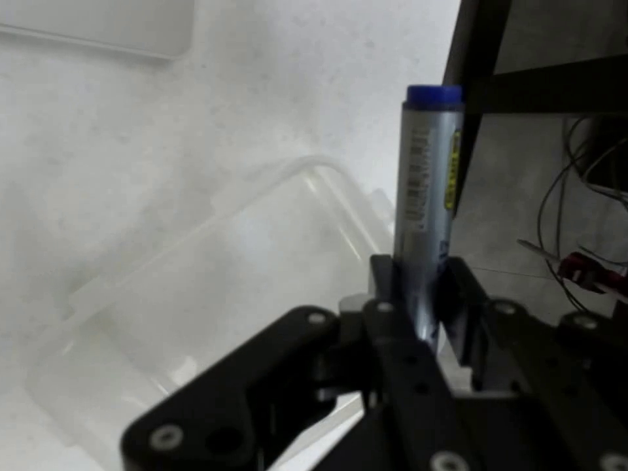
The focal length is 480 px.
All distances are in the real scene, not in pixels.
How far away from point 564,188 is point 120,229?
1296mm

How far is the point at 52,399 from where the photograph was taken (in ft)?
0.98

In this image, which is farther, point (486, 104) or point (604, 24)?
point (604, 24)

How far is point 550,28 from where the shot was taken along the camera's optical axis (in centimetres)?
116.1

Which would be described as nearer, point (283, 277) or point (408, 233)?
point (408, 233)

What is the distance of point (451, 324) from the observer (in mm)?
152

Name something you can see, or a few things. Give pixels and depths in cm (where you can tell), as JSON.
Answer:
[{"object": "white countertop", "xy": [9, 156], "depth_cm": 26.3}, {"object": "marker", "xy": [428, 169], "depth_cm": 14.3}, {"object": "clear lunch box", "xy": [230, 284]}]

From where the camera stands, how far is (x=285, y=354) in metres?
0.11

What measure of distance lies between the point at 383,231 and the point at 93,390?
0.20 m

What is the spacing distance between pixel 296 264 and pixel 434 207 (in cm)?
16.1

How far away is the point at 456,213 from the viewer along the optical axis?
125.5 centimetres

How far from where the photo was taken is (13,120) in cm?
25.9

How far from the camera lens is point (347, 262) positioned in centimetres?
30.1

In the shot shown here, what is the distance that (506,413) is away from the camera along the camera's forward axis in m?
0.09

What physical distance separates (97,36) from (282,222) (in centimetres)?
13.4

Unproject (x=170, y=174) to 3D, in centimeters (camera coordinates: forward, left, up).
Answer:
(27.4, 8.1, 3.5)

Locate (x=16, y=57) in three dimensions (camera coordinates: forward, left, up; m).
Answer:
(0.252, 0.152, 0.091)

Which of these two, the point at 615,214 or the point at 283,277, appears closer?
the point at 283,277
